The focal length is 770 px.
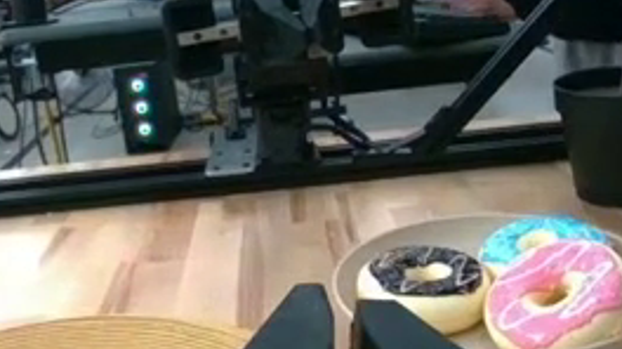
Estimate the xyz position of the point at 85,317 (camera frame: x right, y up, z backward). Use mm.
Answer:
(-134, -84, -444)

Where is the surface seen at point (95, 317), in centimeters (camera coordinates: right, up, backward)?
(-12.7, -8.4, -44.0)

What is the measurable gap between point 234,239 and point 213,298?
0.08 meters

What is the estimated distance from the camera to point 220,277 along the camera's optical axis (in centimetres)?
47.8

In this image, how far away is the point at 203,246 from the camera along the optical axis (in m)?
0.52

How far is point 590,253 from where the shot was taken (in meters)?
0.39

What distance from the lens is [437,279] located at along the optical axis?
1.315 ft

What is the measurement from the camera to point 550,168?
60.9cm

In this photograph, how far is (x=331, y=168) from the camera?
0.63 m

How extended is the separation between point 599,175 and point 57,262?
1.251 feet

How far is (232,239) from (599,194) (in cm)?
26.2

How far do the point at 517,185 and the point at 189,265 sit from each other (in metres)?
0.26

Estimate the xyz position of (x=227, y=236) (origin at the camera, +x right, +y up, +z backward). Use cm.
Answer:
(-5.9, -4.4, -53.2)

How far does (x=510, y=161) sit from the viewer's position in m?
0.63

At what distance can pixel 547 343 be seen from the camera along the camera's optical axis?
34.8 cm

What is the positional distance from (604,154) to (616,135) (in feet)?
0.06

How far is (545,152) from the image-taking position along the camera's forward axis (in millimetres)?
632
